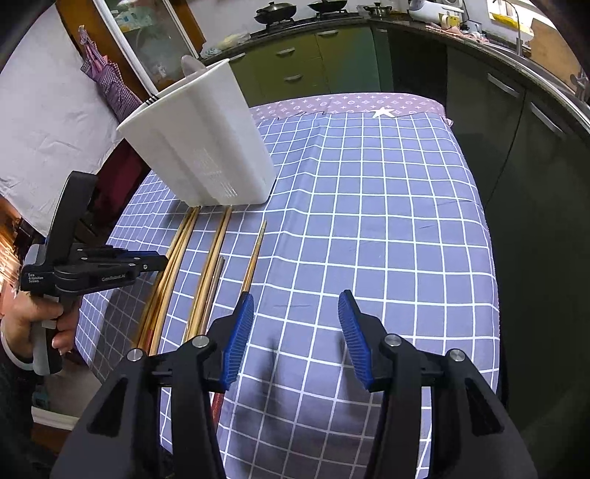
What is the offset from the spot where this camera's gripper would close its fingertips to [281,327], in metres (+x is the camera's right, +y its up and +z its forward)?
(-0.010, -0.034, 0.051)

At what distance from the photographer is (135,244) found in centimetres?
30.8

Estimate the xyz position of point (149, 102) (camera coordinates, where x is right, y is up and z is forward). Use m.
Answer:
(-0.178, 0.174, 0.198)

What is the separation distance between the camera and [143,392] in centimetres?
4.8

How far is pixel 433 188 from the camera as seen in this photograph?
8.07 inches

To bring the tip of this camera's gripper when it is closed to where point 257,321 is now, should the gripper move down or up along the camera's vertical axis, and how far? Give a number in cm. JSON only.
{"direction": "down", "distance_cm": 3.2}

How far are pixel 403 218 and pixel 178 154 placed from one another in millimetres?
235

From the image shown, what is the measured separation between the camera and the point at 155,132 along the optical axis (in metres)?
0.176

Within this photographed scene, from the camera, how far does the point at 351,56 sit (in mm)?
1160

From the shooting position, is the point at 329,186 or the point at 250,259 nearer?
the point at 250,259

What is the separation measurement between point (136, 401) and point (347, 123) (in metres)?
0.372

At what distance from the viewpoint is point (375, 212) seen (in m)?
0.212

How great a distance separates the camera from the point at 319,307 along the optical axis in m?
0.181

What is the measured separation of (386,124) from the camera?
0.924ft

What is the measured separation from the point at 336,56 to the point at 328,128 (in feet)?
4.756

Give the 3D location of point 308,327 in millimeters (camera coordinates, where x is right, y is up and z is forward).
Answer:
(12, -68, 175)

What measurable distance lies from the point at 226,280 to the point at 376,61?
1793 millimetres

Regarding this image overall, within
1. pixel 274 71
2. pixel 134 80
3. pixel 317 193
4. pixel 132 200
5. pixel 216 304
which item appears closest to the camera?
pixel 216 304

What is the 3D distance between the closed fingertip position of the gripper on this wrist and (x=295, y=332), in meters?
0.058

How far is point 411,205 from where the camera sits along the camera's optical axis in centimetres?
20.3

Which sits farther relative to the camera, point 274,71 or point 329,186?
point 274,71

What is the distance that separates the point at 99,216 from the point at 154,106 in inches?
62.54

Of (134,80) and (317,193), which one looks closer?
(317,193)

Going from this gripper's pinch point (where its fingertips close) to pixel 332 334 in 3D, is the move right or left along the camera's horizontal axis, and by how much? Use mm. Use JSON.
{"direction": "right", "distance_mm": 30}

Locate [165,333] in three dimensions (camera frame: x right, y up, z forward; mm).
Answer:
(-140, -99, 208)

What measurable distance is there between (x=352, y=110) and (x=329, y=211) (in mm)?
220

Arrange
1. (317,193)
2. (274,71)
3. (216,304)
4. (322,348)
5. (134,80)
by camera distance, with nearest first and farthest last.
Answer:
(322,348) < (216,304) < (317,193) < (134,80) < (274,71)
